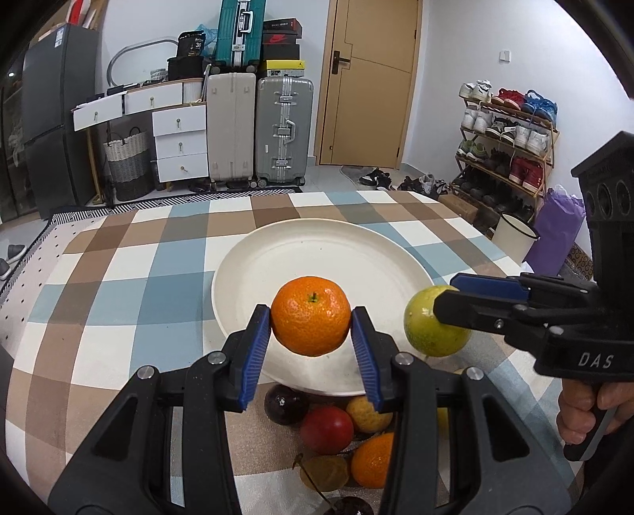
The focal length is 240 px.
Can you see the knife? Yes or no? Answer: No
From the checked table @ 130,277, how far is the point at 488,189? I need it in metres. Round it. Number only. Answer: 1.99
Give a pixel on the white plate, and its distance along the optical axis in metres. Answer: 317,254, 0.30 metres
Give a pixel on any suitcases, and its distance along the optical axis in metres. Answer: 259,131, 1.45 metres
Which object, the point at 234,147 or the point at 329,184, has more distance to the camera? Answer: point at 329,184
